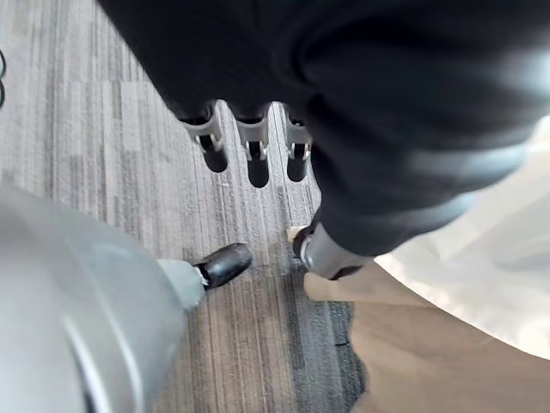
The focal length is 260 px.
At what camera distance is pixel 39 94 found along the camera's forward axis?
21.22 inches

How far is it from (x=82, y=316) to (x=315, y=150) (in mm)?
147

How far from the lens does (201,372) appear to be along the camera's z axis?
51.2cm

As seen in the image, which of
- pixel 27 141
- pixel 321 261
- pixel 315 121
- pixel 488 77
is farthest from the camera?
pixel 27 141

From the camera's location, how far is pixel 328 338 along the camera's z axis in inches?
22.41

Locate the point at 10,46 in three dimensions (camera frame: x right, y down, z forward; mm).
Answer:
(-590, -370, 543)

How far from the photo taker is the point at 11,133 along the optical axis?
1.682 feet

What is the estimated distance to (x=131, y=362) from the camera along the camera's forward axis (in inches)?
6.21

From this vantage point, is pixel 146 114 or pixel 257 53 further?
pixel 146 114

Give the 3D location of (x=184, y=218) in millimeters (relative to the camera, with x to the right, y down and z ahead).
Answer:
(-207, 6, 550)

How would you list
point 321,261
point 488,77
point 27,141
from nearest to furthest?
point 488,77 → point 321,261 → point 27,141

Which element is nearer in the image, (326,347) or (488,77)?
(488,77)

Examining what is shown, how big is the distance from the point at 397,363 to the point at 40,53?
2.897 feet

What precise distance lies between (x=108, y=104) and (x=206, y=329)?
523mm

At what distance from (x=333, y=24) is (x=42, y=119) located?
0.716m

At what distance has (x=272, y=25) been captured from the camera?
54 mm

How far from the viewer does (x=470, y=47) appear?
0.045 metres

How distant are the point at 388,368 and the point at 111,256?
32.1cm

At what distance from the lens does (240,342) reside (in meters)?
0.533

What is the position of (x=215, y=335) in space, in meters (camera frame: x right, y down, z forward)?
(-0.135, 0.243, 0.526)

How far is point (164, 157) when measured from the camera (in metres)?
0.564

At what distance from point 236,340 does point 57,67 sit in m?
0.703
